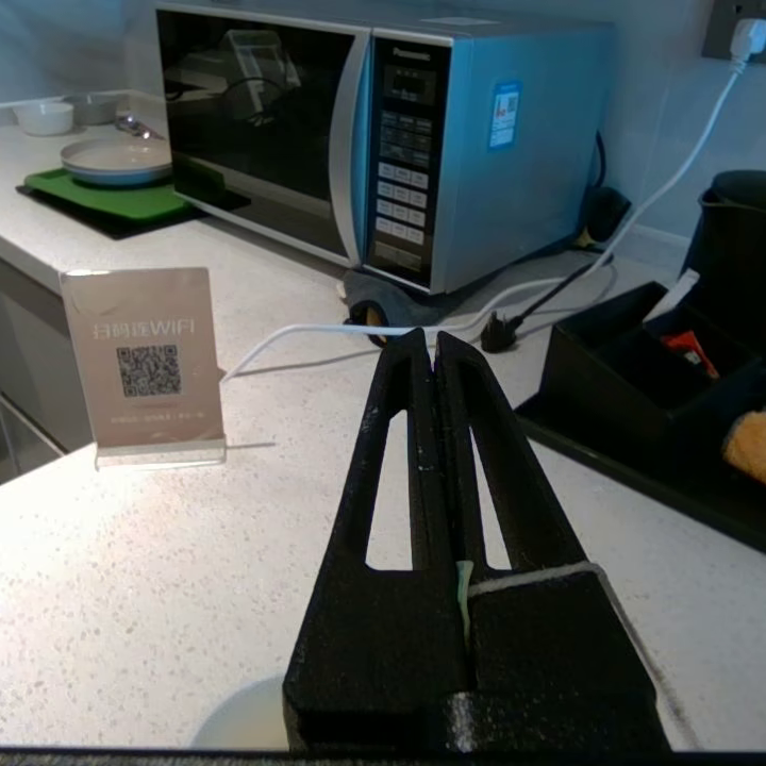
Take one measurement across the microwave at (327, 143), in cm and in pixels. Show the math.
Real size ≈ 55.8 cm
Edge pixels: (170, 136), (594, 156)
Size in pixels = √((594 − 170)² + (156 − 136)²) = 424 px
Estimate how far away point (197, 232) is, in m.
0.957
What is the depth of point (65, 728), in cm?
36.5
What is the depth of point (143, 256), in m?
0.888
